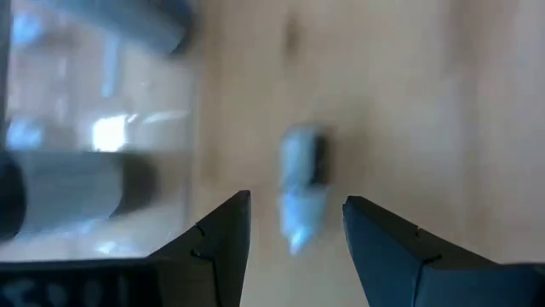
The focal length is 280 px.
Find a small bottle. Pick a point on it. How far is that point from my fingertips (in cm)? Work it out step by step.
Where the fingertips would meet: pixel (300, 204), depth ≈ 11.0 cm
Small bottle: pixel (300, 184), depth ≈ 11.7 cm
Forward = object depth - fingertip depth = 11.7 - 11.0 = 0.7 cm
Right of the fingertips ≈ 0.1 cm
Down from the fingertips ≈ -0.7 cm
Straight-line distance = √(forward² + right² + down²) = √(0.7² + 0.1² + (-0.7)²) = 1.0 cm
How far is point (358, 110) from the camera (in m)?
0.11
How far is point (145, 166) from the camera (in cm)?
14.7
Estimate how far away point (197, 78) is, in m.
0.14
